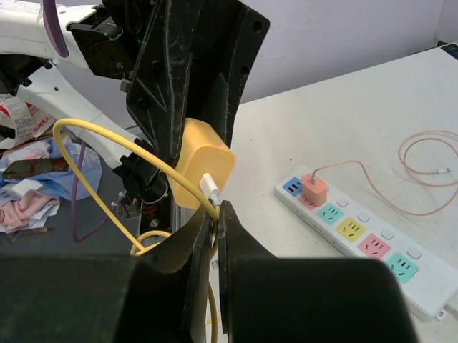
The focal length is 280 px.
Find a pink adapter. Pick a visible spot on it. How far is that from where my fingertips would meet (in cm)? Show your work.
Where the fingertips would meet: at (217, 207), depth ≈ 14.9 cm
Pink adapter: at (313, 189), depth ≈ 46.0 cm
Ahead = object depth - fingertip depth = 46.0 - 14.9 = 31.1 cm
Right of the fingertips ≈ 14.5 cm
Down from the fingertips ≈ 0.6 cm
Total distance = √(ahead² + right² + down²) = √(31.1² + 14.5² + 0.6²) = 34.3 cm
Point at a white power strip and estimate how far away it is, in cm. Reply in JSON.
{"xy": [358, 232], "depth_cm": 43.6}
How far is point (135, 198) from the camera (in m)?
0.640
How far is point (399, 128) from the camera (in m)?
0.584
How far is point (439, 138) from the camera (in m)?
0.542
